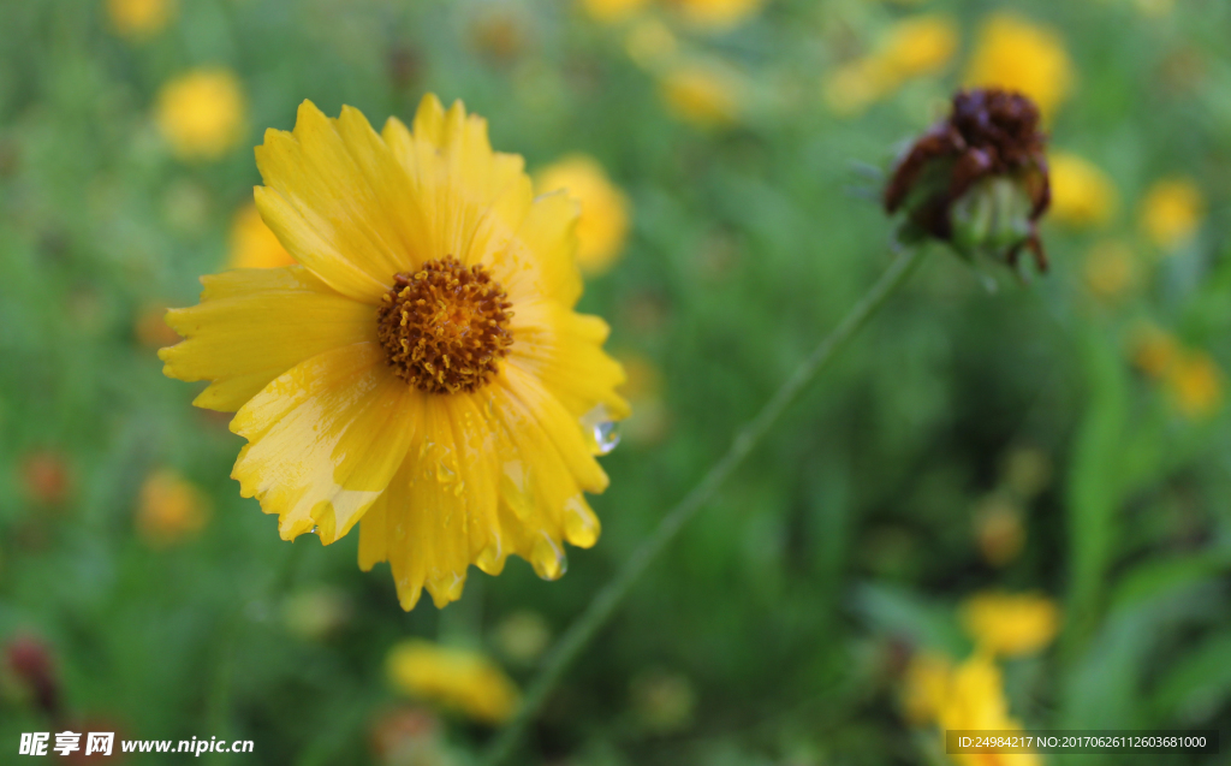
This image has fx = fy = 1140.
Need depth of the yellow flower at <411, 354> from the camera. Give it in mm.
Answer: 109 millimeters
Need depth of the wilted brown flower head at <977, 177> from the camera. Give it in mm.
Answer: 113 millimeters
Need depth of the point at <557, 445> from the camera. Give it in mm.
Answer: 110 millimeters
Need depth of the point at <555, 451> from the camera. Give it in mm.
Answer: 110 millimeters
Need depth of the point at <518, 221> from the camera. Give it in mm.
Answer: 114 millimeters
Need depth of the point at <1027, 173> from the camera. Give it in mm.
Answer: 116 millimeters
